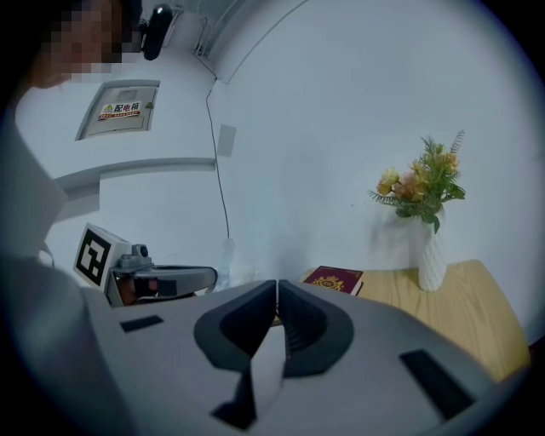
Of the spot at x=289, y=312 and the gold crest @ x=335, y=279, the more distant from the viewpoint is the gold crest @ x=335, y=279.
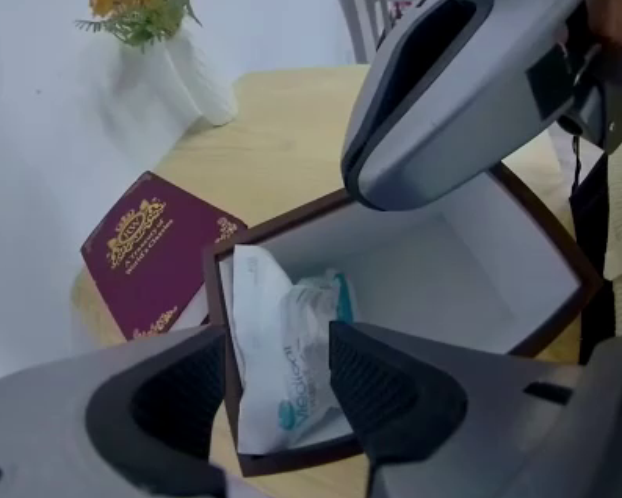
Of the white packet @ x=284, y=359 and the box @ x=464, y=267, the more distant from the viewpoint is the box.
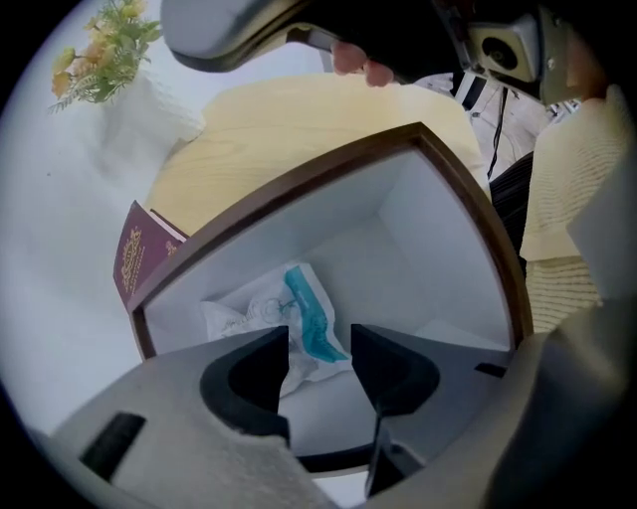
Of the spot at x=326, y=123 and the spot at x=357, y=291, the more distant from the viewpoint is the spot at x=326, y=123.
